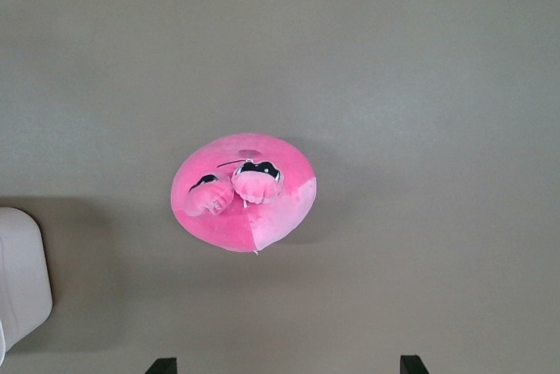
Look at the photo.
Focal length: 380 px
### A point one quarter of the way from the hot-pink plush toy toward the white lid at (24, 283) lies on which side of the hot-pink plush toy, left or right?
left

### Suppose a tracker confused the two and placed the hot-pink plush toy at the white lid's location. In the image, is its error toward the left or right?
left

